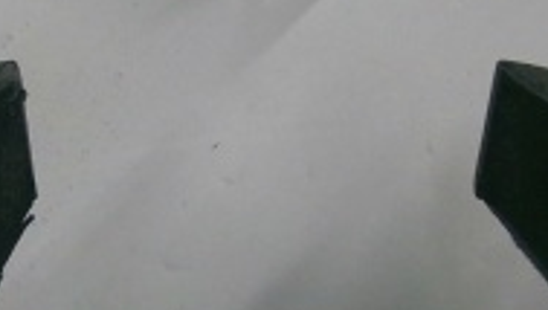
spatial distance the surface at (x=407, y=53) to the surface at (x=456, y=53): 0.011 meters
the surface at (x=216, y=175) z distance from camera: 0.148 meters
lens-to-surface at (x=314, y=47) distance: 0.164 meters
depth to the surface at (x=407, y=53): 0.157 meters
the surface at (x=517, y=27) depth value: 0.155 meters
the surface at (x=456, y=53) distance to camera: 0.154 meters
